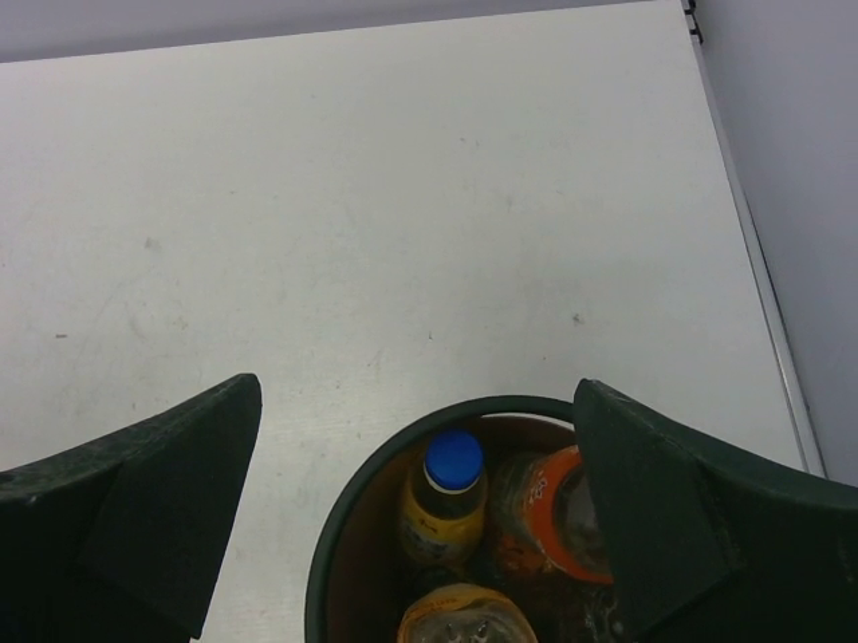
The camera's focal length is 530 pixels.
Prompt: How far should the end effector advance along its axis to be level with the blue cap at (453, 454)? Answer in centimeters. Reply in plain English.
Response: 4.0 cm or so.

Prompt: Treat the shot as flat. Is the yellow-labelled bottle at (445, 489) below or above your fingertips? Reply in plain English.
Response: In the shot, the yellow-labelled bottle at (445, 489) is below the fingertips.

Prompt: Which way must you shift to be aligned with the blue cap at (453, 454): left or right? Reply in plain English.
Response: Right.

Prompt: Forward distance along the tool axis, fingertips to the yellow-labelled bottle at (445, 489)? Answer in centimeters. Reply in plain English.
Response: 2.7 cm forward.

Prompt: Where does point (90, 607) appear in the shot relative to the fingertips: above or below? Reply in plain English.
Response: Point (90, 607) appears below the fingertips in the shot.

